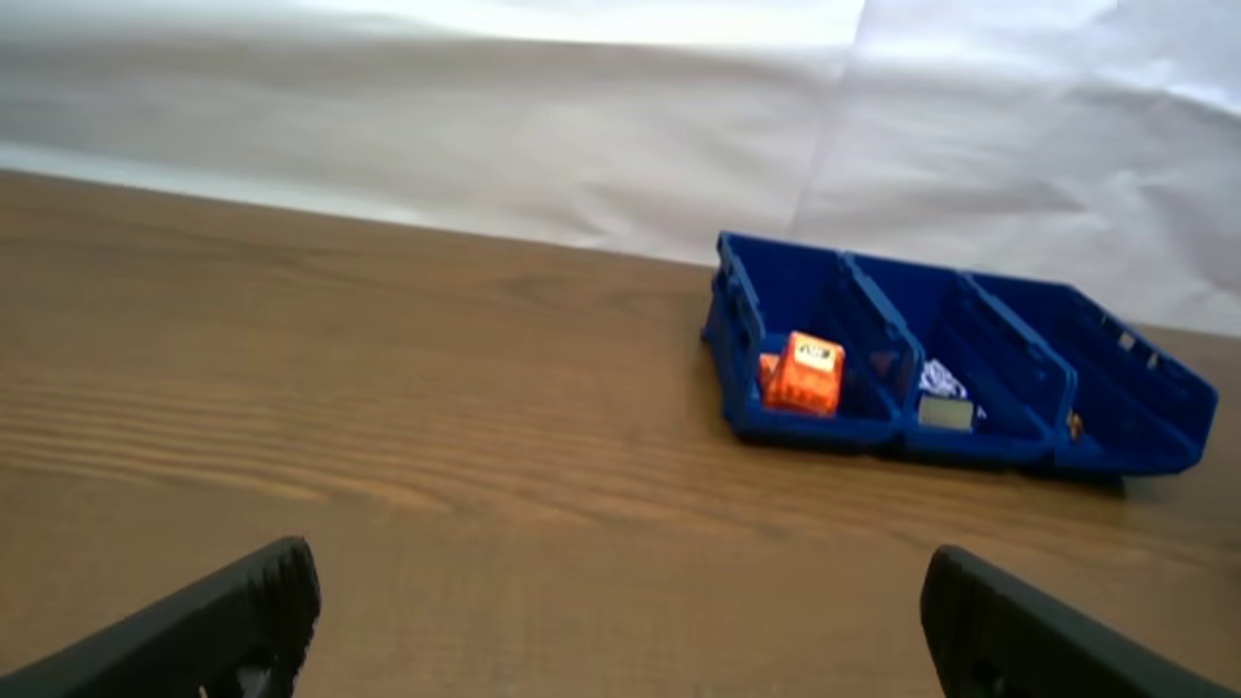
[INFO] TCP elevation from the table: 0.17 metres
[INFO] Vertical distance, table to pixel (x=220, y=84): 0.11 metres
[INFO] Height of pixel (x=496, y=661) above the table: 0.00 metres
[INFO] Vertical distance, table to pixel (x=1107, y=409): 0.03 metres
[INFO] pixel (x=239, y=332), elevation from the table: 0.00 metres
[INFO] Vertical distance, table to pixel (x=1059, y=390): 0.07 metres
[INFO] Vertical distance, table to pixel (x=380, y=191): 0.03 metres
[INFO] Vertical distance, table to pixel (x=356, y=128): 0.09 metres
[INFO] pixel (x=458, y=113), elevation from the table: 0.11 metres
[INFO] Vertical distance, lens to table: 0.25 metres
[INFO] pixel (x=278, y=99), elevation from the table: 0.10 metres
